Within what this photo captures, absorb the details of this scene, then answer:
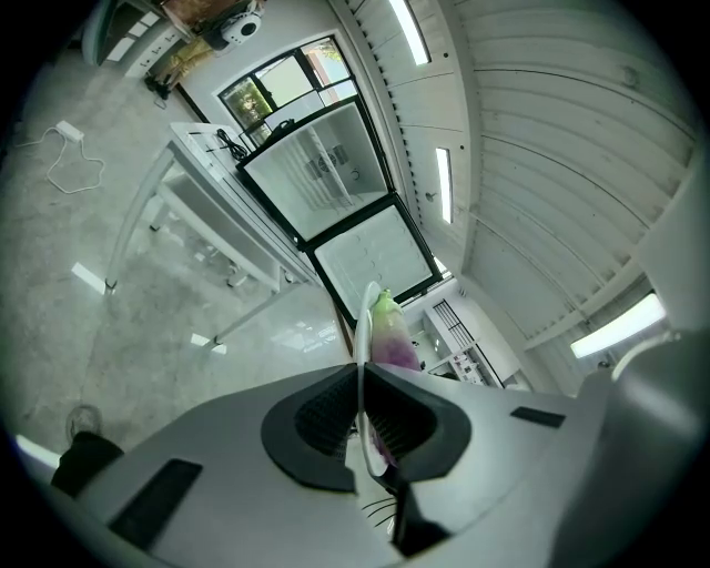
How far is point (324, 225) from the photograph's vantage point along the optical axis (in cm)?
70.1

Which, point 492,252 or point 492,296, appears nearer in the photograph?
point 492,252

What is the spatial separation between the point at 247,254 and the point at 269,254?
183mm

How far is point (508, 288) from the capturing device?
223.9cm

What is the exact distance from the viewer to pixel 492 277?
2575mm

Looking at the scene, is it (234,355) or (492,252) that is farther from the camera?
(492,252)

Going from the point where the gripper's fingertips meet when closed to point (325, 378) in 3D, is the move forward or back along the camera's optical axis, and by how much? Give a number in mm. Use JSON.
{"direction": "back", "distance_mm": 26}

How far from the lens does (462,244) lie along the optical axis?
9.898 ft

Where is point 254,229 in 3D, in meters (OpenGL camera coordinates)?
(-0.329, 0.177, -0.479)

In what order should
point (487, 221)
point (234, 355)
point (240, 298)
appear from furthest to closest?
point (487, 221)
point (240, 298)
point (234, 355)

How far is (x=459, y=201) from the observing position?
94.08 inches

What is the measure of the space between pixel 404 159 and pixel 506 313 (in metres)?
3.75

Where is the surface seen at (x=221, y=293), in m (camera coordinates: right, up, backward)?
(-1.000, -0.073, -1.043)

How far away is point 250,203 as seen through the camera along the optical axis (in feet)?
1.58

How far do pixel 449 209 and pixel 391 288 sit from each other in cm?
231.7

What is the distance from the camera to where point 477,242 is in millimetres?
2522

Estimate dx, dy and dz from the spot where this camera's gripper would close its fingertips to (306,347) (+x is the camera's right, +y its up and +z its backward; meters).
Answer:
(-0.562, -0.664, -1.648)

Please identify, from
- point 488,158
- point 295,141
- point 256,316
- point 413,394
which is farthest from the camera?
point 488,158

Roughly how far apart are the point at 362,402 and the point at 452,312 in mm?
4085

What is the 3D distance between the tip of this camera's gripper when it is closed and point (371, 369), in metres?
0.01

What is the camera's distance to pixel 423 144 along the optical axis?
2.33m

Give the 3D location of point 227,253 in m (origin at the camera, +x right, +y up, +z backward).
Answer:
(-0.520, 0.122, -0.576)

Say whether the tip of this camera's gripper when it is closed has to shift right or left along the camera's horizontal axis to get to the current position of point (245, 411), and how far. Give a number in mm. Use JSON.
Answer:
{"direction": "left", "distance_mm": 54}

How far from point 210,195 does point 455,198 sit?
322.0cm

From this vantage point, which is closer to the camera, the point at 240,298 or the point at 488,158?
the point at 240,298

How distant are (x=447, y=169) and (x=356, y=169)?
70.60 inches

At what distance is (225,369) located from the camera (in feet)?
2.59
